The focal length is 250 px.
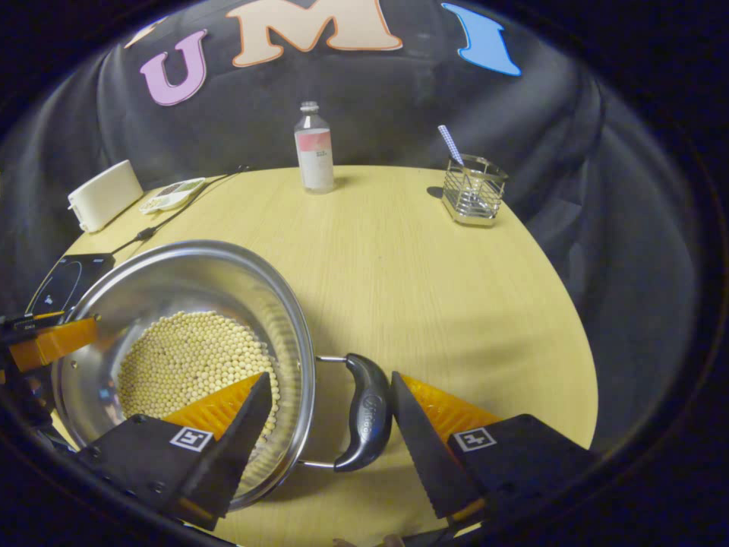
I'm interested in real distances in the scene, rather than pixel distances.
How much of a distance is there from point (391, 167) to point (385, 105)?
176 millimetres

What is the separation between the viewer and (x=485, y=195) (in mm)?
321

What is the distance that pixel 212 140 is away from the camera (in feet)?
1.518

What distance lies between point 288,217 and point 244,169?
34.0 centimetres

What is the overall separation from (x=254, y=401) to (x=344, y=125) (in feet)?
1.899

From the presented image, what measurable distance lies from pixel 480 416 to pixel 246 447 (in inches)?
4.33

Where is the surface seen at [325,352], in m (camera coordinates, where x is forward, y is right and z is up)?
(0.202, -0.033, -0.078)

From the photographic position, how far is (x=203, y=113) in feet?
1.280

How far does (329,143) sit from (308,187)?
0.100 m

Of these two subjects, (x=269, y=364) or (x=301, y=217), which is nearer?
(x=269, y=364)

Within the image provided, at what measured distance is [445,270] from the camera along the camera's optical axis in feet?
0.916

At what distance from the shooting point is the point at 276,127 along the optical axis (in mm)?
453

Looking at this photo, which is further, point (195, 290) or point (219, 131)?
point (219, 131)

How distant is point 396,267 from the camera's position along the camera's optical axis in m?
0.282

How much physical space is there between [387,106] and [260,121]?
0.982 ft

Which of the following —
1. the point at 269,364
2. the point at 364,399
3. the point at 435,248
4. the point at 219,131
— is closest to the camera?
the point at 364,399

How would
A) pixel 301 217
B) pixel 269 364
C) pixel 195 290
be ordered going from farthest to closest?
pixel 301 217 > pixel 195 290 > pixel 269 364

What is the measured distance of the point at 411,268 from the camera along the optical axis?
28.1cm

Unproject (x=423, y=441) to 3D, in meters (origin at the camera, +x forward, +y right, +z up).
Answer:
(0.080, 0.029, -0.082)

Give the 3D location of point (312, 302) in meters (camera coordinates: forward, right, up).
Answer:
(0.242, -0.053, -0.034)

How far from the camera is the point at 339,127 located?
0.461 meters

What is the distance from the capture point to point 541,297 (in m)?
0.249

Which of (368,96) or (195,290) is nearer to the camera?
(195,290)
